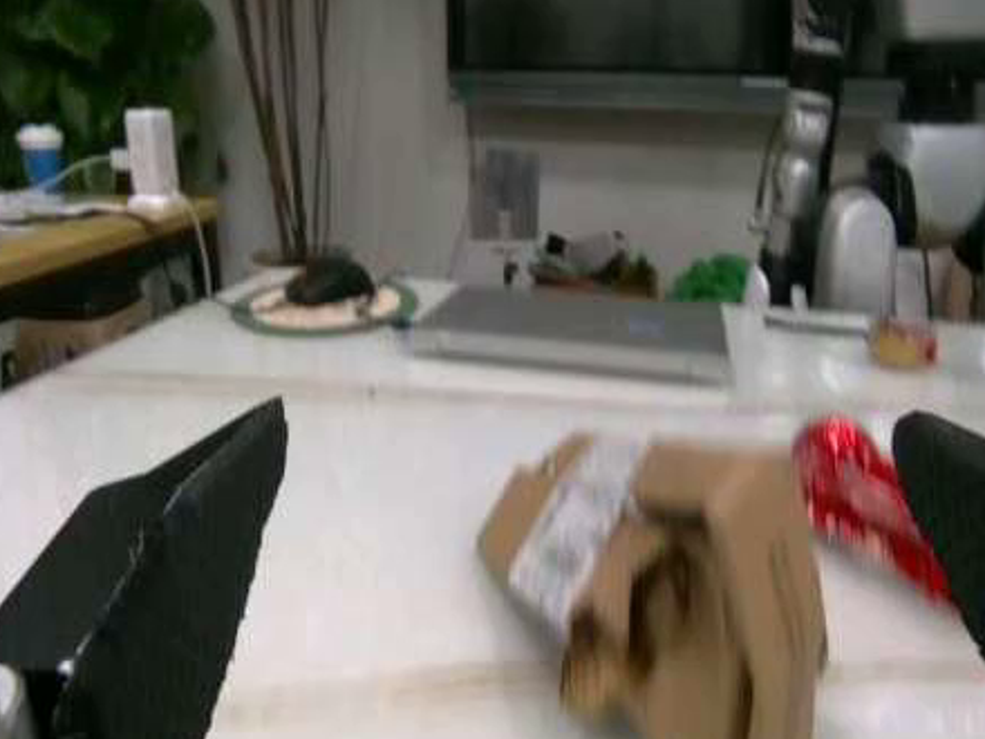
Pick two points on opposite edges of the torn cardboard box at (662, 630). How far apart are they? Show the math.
Real span ≈ 11.5 cm
Edges: (542, 619), (825, 645)
Span in the image = √((825 - 542)² + (645 - 619)²) = 284 px
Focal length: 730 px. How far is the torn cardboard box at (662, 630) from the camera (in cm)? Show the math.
Depth = focal length · real span / span in the image = 730 · 11.5 / 284 = 29.6 cm
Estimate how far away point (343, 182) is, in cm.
267.2
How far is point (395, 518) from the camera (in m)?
0.464
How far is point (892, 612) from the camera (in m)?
0.385
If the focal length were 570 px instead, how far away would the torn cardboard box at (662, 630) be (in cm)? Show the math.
Depth = focal length · real span / span in the image = 570 · 11.5 / 284 = 23.1 cm
